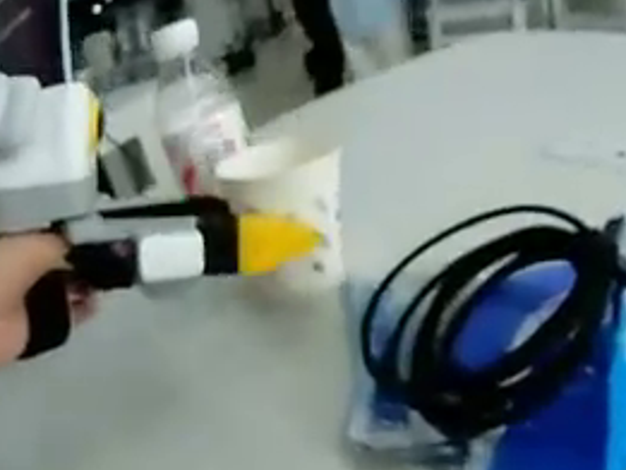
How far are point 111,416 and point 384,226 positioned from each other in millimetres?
221

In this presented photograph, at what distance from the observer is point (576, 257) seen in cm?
17.6

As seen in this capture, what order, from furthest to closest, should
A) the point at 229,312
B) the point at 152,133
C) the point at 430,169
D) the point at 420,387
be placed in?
the point at 152,133 > the point at 430,169 > the point at 229,312 > the point at 420,387

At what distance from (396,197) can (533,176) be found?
0.106m

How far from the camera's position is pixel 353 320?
10.78 inches

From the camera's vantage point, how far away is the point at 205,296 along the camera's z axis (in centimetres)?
35.3

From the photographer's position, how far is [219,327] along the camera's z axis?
31.2 cm

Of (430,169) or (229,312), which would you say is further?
(430,169)

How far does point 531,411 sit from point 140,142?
75.92 inches

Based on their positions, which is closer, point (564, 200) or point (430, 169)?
point (564, 200)

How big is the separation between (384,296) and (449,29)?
8.381 feet

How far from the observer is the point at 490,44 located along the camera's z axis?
2.861ft

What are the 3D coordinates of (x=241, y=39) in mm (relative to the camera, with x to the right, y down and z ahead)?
(-907, -2130, 5347)

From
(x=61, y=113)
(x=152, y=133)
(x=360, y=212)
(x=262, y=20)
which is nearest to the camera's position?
(x=61, y=113)

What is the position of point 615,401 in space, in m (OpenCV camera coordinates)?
(0.085, 0.048, 0.122)

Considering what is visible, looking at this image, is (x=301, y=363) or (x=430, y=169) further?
(x=430, y=169)

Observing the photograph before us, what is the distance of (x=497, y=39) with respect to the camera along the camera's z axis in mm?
909

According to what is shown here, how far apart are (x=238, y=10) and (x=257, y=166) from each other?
554.9 cm

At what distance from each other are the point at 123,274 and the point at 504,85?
536 millimetres

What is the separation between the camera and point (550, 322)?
6.17 inches

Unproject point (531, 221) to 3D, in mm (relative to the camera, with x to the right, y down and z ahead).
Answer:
(138, -10, 302)

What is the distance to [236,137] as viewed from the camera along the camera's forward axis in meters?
0.334

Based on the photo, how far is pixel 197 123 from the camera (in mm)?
318
